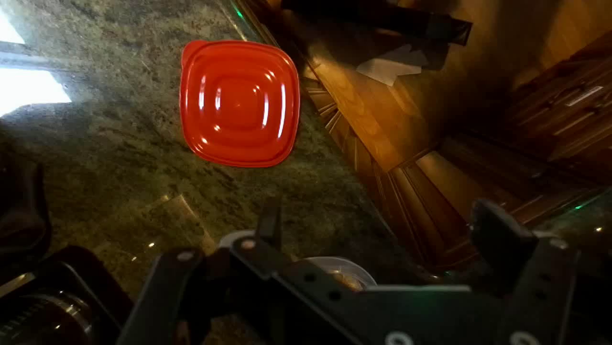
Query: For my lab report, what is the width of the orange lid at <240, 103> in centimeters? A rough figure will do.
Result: 16 centimetres
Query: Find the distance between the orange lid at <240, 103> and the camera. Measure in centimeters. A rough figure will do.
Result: 47 centimetres
